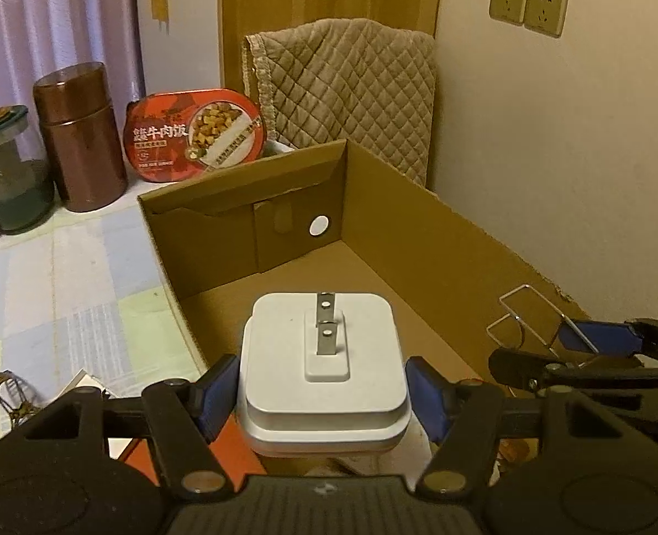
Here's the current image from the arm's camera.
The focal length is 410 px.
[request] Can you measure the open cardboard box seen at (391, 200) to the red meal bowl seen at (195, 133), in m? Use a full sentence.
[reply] The vector from the open cardboard box seen at (391, 200) to the red meal bowl seen at (195, 133) has a length of 0.326 metres.
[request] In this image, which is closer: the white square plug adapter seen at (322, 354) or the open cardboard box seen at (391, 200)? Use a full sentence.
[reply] Of the white square plug adapter seen at (322, 354) and the open cardboard box seen at (391, 200), the camera is closer to the white square plug adapter.
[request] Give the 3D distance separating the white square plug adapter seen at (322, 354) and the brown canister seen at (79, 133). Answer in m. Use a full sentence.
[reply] distance from the white square plug adapter seen at (322, 354) to the brown canister seen at (79, 133) is roughly 0.504 metres
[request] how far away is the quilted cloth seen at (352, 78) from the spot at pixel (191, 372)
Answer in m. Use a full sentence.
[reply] The real-world distance between the spot at pixel (191, 372) and the quilted cloth seen at (352, 78) is approximately 0.594 metres.
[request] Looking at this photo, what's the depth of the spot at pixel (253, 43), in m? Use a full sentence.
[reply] From where the picture was taken, the spot at pixel (253, 43) is about 0.578 metres away.
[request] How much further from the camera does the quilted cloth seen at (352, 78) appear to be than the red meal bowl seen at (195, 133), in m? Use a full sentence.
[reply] The quilted cloth seen at (352, 78) sits deeper in the scene than the red meal bowl seen at (195, 133), by 0.159 metres.
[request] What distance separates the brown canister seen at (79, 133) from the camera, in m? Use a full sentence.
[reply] The camera sees the brown canister seen at (79, 133) at a depth of 0.454 metres.
